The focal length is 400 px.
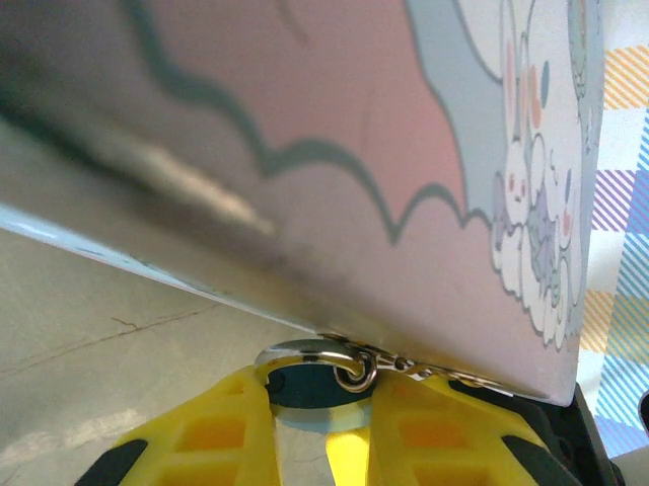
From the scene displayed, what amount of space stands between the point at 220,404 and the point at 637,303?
2.155 ft

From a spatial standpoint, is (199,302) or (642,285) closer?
(199,302)

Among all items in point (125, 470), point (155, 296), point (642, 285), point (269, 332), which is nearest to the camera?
point (125, 470)

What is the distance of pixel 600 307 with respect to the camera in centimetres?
56.8

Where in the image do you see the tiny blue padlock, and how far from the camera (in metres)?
(304, 390), 0.084 metres

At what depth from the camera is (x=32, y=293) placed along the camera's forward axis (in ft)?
0.272

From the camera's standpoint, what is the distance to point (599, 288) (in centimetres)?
57.0

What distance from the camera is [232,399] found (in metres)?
0.077

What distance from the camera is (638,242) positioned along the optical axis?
1.791 ft

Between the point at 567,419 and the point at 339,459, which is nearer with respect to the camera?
the point at 339,459

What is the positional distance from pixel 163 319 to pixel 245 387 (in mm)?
38

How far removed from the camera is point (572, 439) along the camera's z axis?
5.44 inches

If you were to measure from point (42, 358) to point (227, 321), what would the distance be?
5.0 centimetres

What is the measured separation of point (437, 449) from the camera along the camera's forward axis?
6.1cm

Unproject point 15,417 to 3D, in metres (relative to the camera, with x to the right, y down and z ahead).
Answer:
(-0.064, 0.037, 0.084)

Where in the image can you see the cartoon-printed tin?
(355, 152)

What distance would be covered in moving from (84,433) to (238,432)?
5.5 centimetres

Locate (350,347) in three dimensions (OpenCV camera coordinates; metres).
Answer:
(0.006, 0.020, 0.077)

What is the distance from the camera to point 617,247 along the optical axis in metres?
0.560
